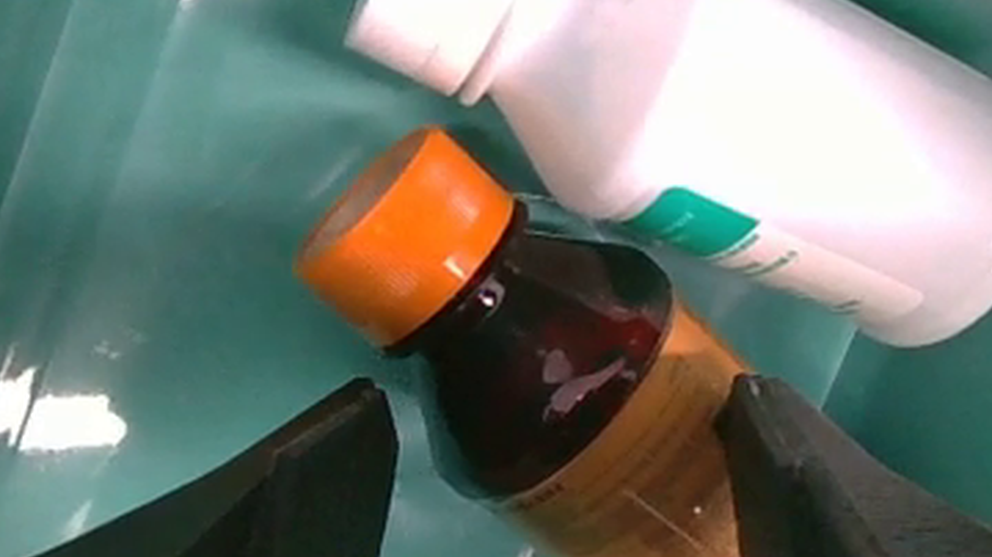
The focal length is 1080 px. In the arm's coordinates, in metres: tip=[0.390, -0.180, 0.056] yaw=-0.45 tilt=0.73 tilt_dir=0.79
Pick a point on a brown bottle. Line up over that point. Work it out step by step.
Brown bottle: at (580, 387)
Where the gripper would land: (558, 399)
Offset right in the picture ≈ 0.002 m
Offset up in the picture ≈ 0.003 m
Picture right, in the arm's axes = (cos(yaw), sin(yaw)) = (cos(-0.45), sin(-0.45)) = (0.900, -0.435)
Picture up, in the arm's axes = (-sin(yaw), cos(yaw)) = (0.435, 0.900)
Move = offset right × picture right + offset up × picture up = 0.002 × (0.900, -0.435) + 0.003 × (0.435, 0.900) = (0.003, 0.002) m
New position = tip + move = (0.390, -0.180) + (0.003, 0.002) = (0.393, -0.178) m
Length of the move = √(0.003² + 0.002²) = 0.004 m
Already lined up (within 0.02 m)? 0.004 < 0.02, so yes
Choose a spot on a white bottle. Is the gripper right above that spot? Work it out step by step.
White bottle: at (695, 97)
Where the gripper would land: (558, 399)
Offset right in the picture ≈ 0.018 m
Offset up in the picture ≈ 0.041 m
Picture right, in the arm's axes = (cos(yaw), sin(yaw)) = (cos(-0.45), sin(-0.45)) = (0.900, -0.435)
Picture up, in the arm's axes = (-sin(yaw), cos(yaw)) = (0.435, 0.900)
Move = offset right × picture right + offset up × picture up = 0.018 × (0.900, -0.435) + 0.041 × (0.435, 0.900) = (0.034, 0.029) m
New position = tip + move = (0.390, -0.180) + (0.034, 0.029) = (0.424, -0.151) m
Length of the move = √(0.034² + 0.029²) = 0.045 m
Lined up (within 0.02 m)? 0.045 ≥ 0.02, so no
